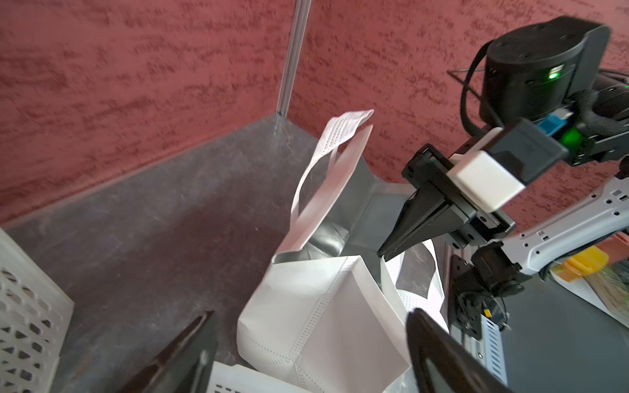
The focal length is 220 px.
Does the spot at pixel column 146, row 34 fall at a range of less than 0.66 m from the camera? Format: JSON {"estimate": true}
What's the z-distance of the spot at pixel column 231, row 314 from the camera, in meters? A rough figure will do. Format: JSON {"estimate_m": 0.36}
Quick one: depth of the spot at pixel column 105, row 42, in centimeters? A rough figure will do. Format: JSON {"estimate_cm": 36}
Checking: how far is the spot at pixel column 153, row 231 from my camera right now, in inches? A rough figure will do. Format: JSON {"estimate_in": 16}
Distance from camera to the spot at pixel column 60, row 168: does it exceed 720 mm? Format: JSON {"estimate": false}
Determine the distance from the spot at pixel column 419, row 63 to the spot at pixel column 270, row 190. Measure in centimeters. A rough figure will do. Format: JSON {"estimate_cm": 54}
